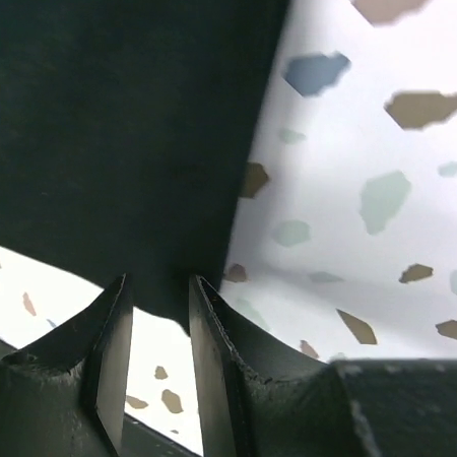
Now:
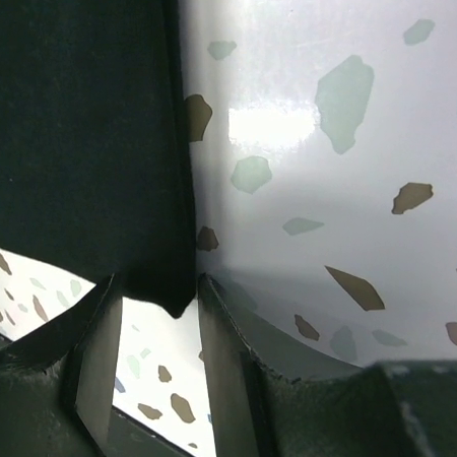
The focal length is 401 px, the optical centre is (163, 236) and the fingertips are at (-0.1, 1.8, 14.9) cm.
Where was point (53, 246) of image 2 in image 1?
[83, 259]
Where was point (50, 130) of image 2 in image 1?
[108, 162]
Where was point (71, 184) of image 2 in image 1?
[118, 210]
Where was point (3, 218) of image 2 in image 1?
[28, 226]
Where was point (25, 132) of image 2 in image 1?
[77, 157]
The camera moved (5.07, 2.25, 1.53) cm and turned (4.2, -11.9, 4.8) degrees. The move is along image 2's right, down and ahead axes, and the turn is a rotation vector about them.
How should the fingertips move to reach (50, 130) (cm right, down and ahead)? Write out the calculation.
Match in image 1: (108, 162)
Lens distortion: small
Corrected for the turn = (108, 162) rotated by (-4.2, 11.9, -4.8) degrees = (187, 194)
Shift in x = 187 - 50 = 137 px
Pixels from centre = 187 - 163 = 24 px
Depth = (focal length * move right - pixels from centre * move ahead) / shift = (401 * 5.07 - 24 * 1.53) / 137 = (2033.07 - 36.72) / 137 = 1996.35 / 137 = 14.6 cm
Right of the camera = (x - centre x) * depth / focal length = (50 - 163) * 14.6 / 401 = -4.1 cm
Down from the camera = (y - centre y) * depth / focal length = (130 - 236) * 14.6 / 401 = -3.9 cm
Offset = (right, down, depth) - fingertips = (-4.1, -3.9, 14.6) - (-0.1, 1.8, 14.9) = (-4.0, -5.7, -0.3) cm
Between the fingers? no
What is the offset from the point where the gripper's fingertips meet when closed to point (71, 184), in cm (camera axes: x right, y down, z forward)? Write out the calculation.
Match in image 1: (118, 210)
Lens distortion: small
Corrected for the turn = (118, 210) rotated by (-4.2, 11.9, -4.8) degrees = (201, 240)
Shift in x = 201 - 71 = 130 px
Pixels from centre = 201 - 163 = 38 px
Depth = (focal length * move right - pixels from centre * move ahead) / shift = (401 * 5.07 - 38 * 1.53) / 130 = (2033.07 - 58.14) / 130 = 1974.93 / 130 = 15.2 cm
Right of the camera = (x - centre x) * depth / focal length = (71 - 163) * 15.2 / 401 = -3.5 cm
Down from the camera = (y - centre y) * depth / focal length = (184 - 236) * 15.2 / 401 = -2.0 cm
Offset = (right, down, depth) - fingertips = (-3.5, -2.0, 15.2) - (-0.1, 1.8, 14.9) = (-3.4, -3.8, 0.3) cm
Between the fingers? no
